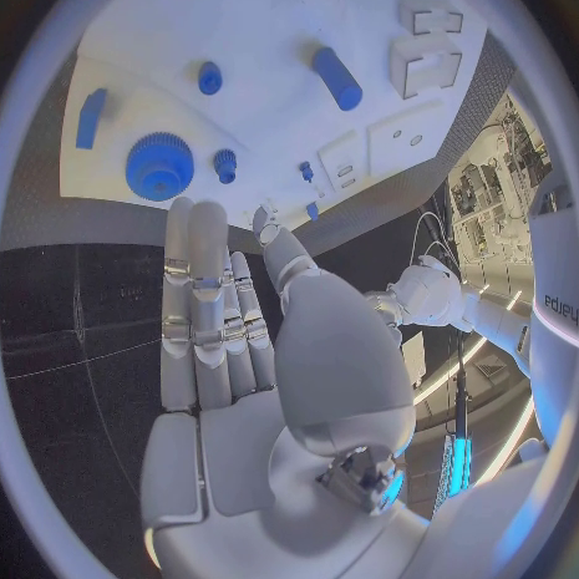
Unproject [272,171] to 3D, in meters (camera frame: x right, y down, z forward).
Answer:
(-0.021, -0.115, 0.183)

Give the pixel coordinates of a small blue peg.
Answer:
(208, 77)

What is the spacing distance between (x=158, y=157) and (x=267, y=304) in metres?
0.976

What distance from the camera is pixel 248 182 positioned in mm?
185

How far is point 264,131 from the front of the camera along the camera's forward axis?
12.5 cm

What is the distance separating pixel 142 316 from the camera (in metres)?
0.482

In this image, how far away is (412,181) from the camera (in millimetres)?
313

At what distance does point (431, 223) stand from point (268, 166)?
79.1 centimetres

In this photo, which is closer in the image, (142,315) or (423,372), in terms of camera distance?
(142,315)

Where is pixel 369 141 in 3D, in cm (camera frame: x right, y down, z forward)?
(10.1, -15.0, 16.6)

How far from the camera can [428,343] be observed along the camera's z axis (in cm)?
100.9

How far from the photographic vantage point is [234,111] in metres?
0.096

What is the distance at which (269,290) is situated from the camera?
104.9cm

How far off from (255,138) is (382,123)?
0.149 metres

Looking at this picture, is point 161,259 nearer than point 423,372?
Yes

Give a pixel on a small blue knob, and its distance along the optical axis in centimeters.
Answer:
[225,164], 12.9 centimeters

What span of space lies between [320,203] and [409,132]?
0.188 m

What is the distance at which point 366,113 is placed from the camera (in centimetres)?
13.2

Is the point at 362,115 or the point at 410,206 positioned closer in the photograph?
the point at 362,115

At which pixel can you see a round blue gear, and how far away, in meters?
(158, 166), 0.090 meters
